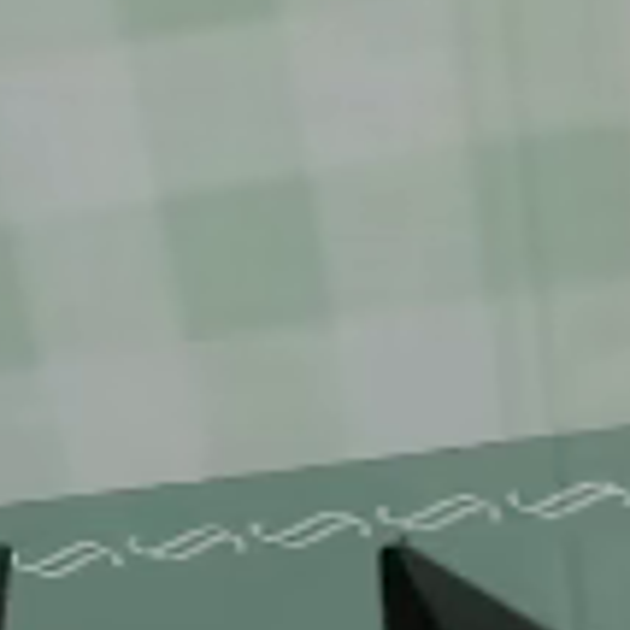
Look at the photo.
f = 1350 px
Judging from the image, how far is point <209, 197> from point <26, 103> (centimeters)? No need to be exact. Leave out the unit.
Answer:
5
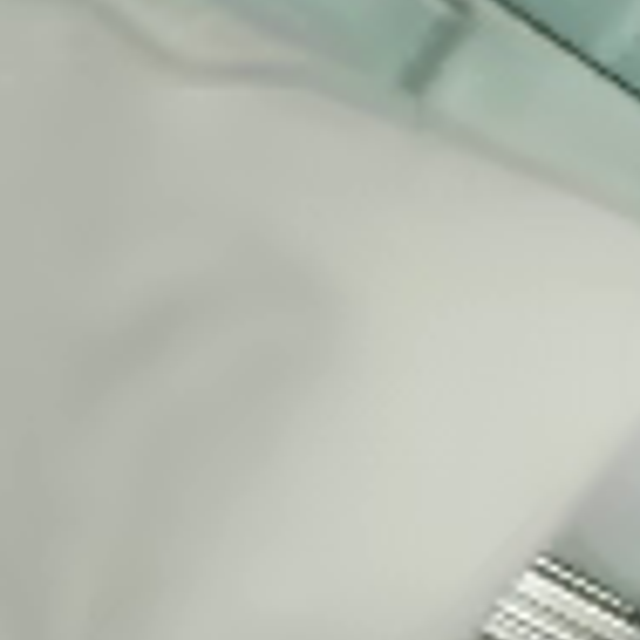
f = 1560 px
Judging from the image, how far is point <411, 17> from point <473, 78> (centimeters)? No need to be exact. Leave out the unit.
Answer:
2
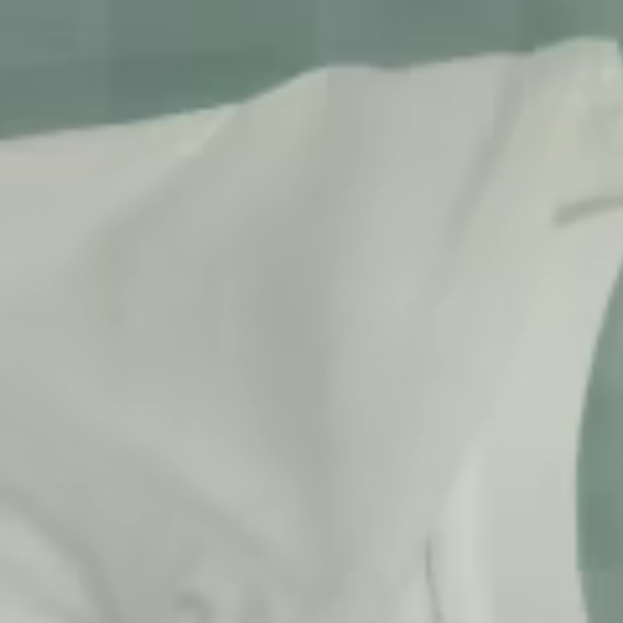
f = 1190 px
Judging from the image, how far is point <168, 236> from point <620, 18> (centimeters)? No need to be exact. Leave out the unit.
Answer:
9
